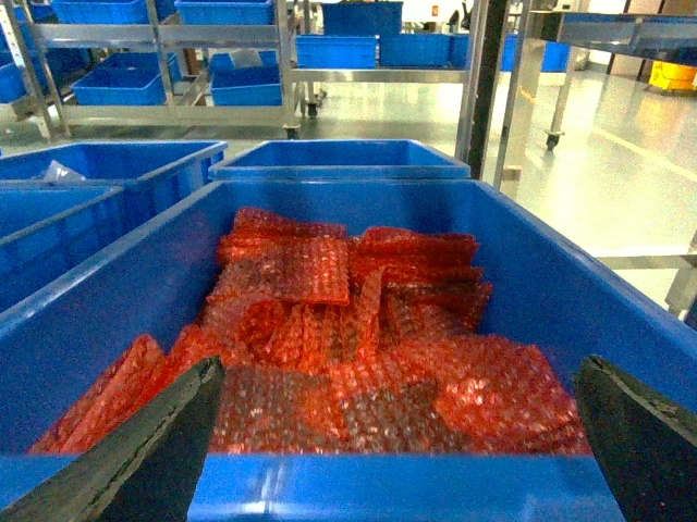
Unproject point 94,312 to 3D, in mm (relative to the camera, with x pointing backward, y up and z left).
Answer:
(-273, -26, 163)

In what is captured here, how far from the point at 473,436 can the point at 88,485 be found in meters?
0.223

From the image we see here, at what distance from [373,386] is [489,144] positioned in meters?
0.676

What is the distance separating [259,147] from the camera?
86.4cm

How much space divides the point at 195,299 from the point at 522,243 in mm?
311

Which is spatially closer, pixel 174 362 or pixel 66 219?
pixel 174 362

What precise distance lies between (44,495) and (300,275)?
378 mm

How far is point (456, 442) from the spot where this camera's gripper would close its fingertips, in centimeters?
16.8

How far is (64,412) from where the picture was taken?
0.241 m

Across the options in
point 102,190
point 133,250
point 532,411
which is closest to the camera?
point 532,411

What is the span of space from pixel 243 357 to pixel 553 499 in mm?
230

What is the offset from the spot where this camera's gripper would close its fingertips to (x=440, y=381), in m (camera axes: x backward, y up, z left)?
(-0.178, -0.048, -0.045)

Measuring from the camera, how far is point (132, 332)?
12.35 inches

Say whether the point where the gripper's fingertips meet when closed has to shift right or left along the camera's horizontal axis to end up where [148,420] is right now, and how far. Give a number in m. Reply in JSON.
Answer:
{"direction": "left", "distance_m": 0.045}

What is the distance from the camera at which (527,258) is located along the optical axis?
1.236 ft

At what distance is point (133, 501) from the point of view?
0.067m

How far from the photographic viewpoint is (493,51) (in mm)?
744

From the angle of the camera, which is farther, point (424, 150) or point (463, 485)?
point (424, 150)

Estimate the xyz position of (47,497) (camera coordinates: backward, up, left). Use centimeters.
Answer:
(-6.1, -3.1, 4.3)

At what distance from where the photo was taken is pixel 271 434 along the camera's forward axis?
0.787 ft

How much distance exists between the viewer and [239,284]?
0.432 meters

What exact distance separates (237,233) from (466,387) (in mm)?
340

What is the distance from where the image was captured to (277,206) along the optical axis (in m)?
0.561

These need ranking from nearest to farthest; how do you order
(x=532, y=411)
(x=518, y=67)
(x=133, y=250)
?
(x=532, y=411) < (x=133, y=250) < (x=518, y=67)

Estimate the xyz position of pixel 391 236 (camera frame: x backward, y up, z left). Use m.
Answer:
(-0.484, 0.038, -0.039)

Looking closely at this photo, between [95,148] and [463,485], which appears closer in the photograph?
[463,485]

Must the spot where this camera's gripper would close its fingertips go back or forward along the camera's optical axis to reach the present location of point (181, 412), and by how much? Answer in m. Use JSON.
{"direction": "back", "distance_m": 0.022}
